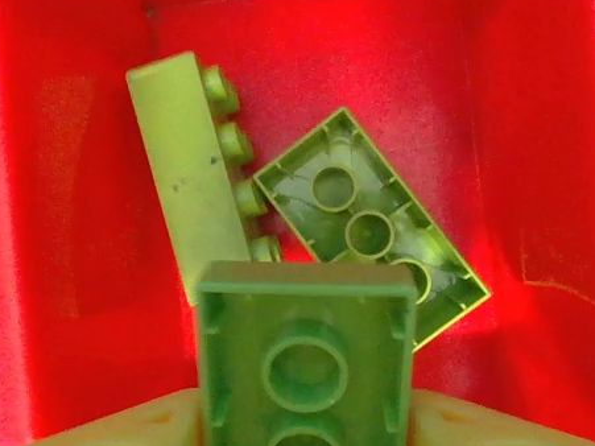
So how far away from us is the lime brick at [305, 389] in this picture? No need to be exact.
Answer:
approx. 8 cm
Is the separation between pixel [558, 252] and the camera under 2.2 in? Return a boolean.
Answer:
false
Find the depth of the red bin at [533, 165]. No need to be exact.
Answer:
approx. 12 cm
